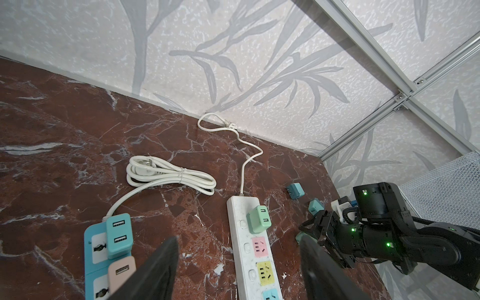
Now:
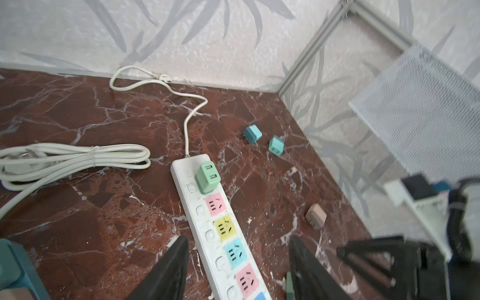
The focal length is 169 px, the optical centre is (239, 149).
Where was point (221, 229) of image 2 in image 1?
[262, 273]
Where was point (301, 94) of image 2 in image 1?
[344, 165]
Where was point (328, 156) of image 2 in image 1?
hidden
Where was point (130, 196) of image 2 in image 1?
[195, 215]
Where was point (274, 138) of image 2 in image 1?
[315, 200]
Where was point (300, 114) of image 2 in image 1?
[341, 183]
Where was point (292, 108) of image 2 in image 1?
[333, 176]
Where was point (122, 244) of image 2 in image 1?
[183, 254]
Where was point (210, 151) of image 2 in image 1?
[258, 195]
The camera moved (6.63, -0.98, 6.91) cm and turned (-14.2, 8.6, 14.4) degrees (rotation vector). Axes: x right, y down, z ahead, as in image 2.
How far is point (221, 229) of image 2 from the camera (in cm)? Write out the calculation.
In image 1: (262, 273)
Lens distortion: small, but non-square pixels can throw off triangulation
Depth by eye ≈ 30.0 cm
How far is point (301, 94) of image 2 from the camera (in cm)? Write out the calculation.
In image 1: (344, 165)
Lens distortion: small
With the camera's turn undone = (344, 165) rotated by (14.2, -8.6, -14.4) degrees = (309, 101)
Disparity in x = 309 - 301 = 8 px, too small to triangulate
Depth by eye ≈ 72.9 cm
